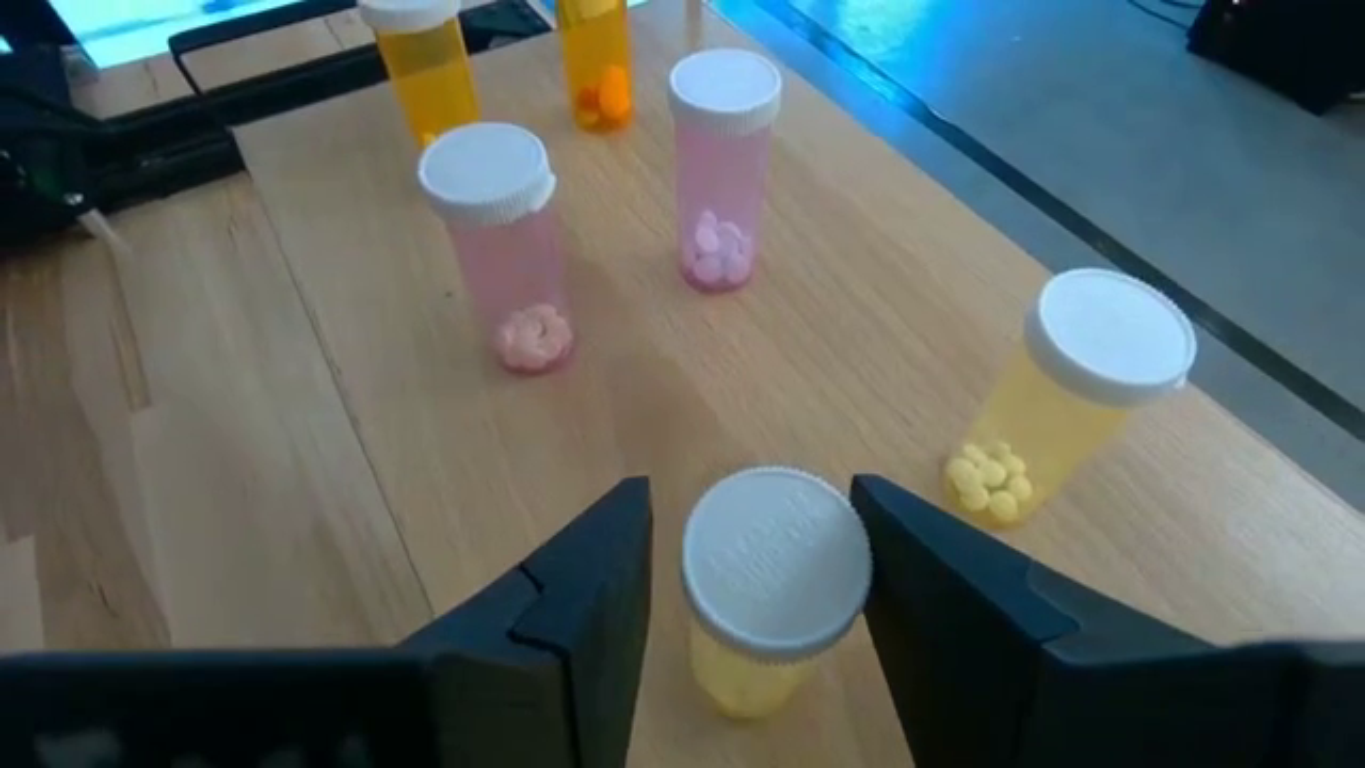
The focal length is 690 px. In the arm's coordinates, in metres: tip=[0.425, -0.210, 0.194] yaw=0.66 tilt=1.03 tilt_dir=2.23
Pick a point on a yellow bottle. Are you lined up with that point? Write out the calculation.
Yellow bottle: pixel (773, 587)
Where the gripper would land if it went straight down: (763, 501)
Gap right in the image ≈ -0.001 m
Gap up in the image ≈ -0.019 m
Image right, in the arm's axes = (cos(yaw), sin(yaw)) = (cos(0.66), sin(0.66)) = (0.790, 0.613)
Image up, in the arm's axes = (-sin(yaw), cos(yaw)) = (-0.613, 0.790)
Move = gap right * image right + gap up * image up = -0.001 * (0.790, 0.613) + (-0.019) * (-0.613, 0.790) = (0.011, -0.016) m
Goal = tip + move = (0.425, -0.210) + (0.011, -0.016) = (0.436, -0.226) m
Length of the move = sqrt(0.011^2 + (-0.016)^2) = 0.019 m
Lined up (within 0.02 m)? 0.019 < 0.02, so yes
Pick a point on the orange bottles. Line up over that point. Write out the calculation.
Orange bottles: pixel (436, 69)
Where the gripper would land if it went straight down: (763, 501)
Gap right in the image ≈ -0.086 m
Gap up in the image ≈ 0.142 m
Image right, in the arm's axes = (cos(yaw), sin(yaw)) = (cos(0.66), sin(0.66)) = (0.790, 0.613)
Image up, in the arm's axes = (-sin(yaw), cos(yaw)) = (-0.613, 0.790)
Move = gap right * image right + gap up * image up = -0.086 * (0.790, 0.613) + 0.142 * (-0.613, 0.790) = (-0.155, 0.059) m
Goal = tip + move = (0.425, -0.210) + (-0.155, 0.059) = (0.270, -0.151) m
Length of the move = sqrt((-0.155)^2 + 0.059^2) = 0.166 m
Lined up to begin with (within 0.02 m)? 0.166 >= 0.02, so no
